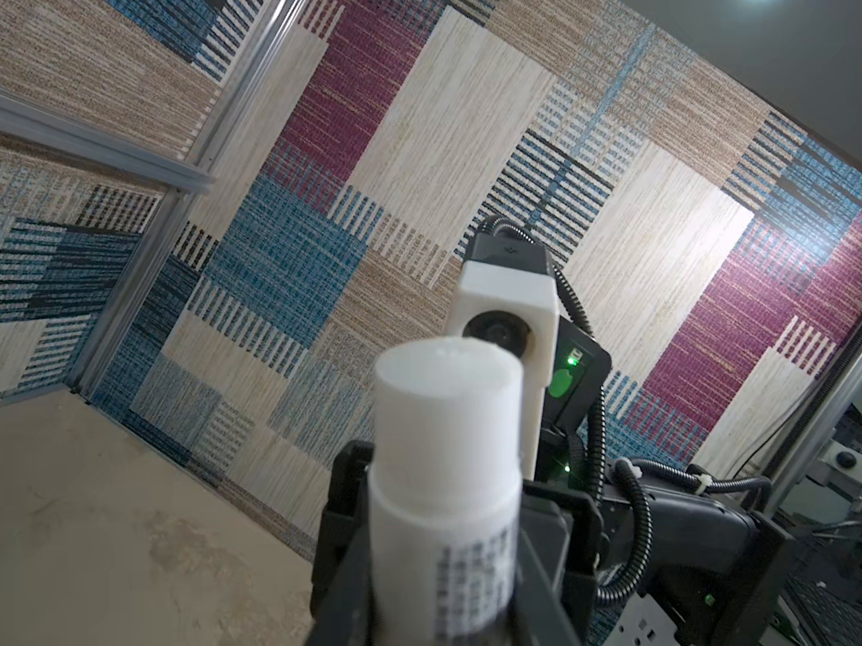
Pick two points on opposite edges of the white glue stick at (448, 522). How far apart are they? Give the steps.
Physical size ~ 2.3 cm
Endpoints: (369, 521), (517, 523)
Size in the image = sqrt((517 - 369)**2 + (523 - 521)**2) = 148 px
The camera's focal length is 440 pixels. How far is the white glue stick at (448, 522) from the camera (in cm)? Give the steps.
Distance = focal length * physical size / size in the image = 440 * 2.3 / 148 = 6.8 cm
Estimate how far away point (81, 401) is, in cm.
69.5
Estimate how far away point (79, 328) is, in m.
0.703
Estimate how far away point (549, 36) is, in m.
0.674
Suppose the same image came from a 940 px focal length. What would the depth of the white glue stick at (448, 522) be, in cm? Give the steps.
Distance = focal length * physical size / size in the image = 940 * 2.3 / 148 = 14.6 cm
